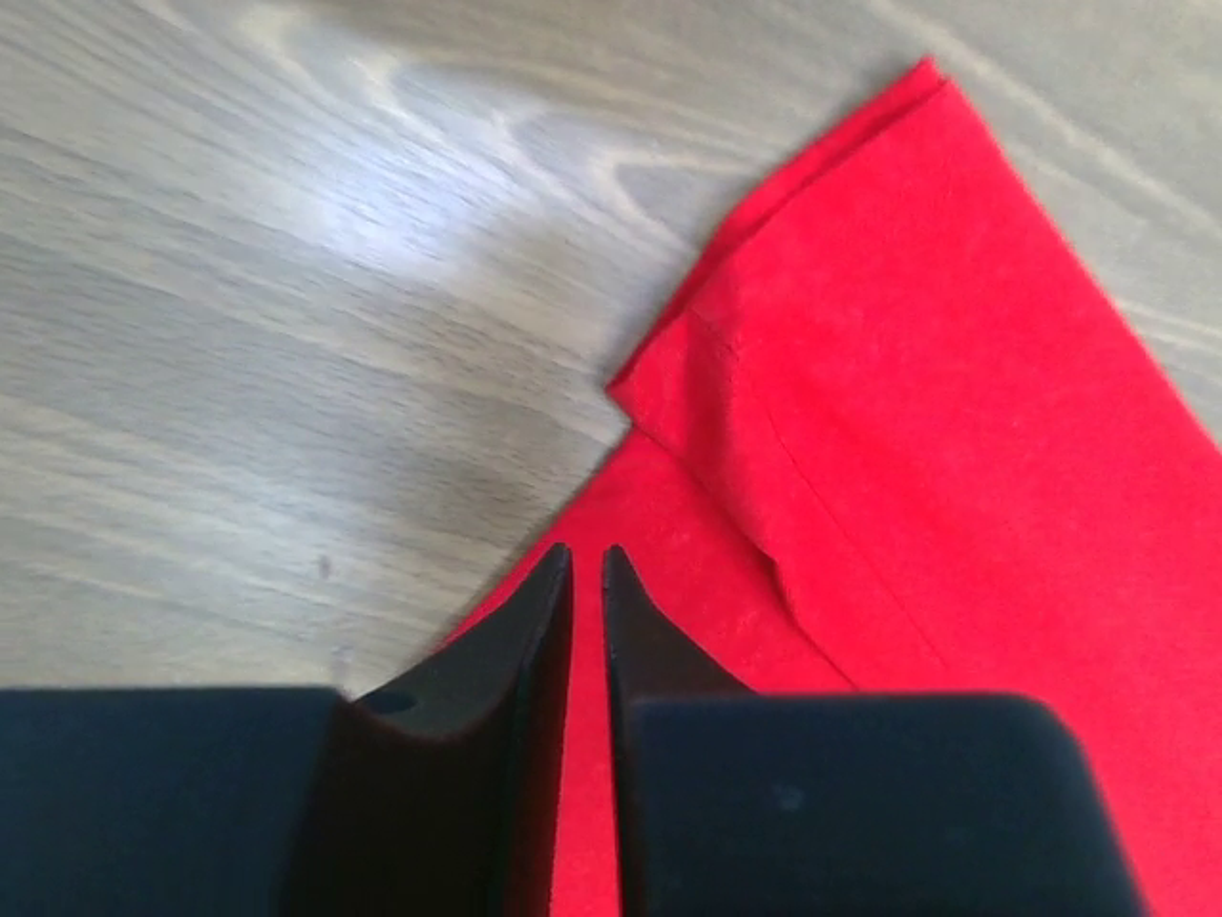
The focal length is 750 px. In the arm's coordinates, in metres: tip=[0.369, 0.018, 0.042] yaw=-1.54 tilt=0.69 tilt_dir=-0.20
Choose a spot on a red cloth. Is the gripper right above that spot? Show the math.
Red cloth: pixel (905, 469)
Spot straight below the gripper: (566, 521)
Error right in the picture ≈ 0.086 m
Error up in the picture ≈ 0.010 m
Picture right, in the arm's axes = (cos(yaw), sin(yaw)) = (cos(-1.54), sin(-1.54)) = (0.031, -1.000)
Picture up, in the arm's axes = (-sin(yaw), cos(yaw)) = (1.000, 0.031)
Move = error right * picture right + error up * picture up = 0.086 * (0.031, -1.000) + 0.010 * (1.000, 0.031) = (0.013, -0.086) m
Target = tip + move = (0.369, 0.018) + (0.013, -0.086) = (0.382, -0.068) m
Length of the move = sqrt(0.013^2 + (-0.086)^2) = 0.087 m
Lined up (within 0.02 m)? 0.087 >= 0.02, so no
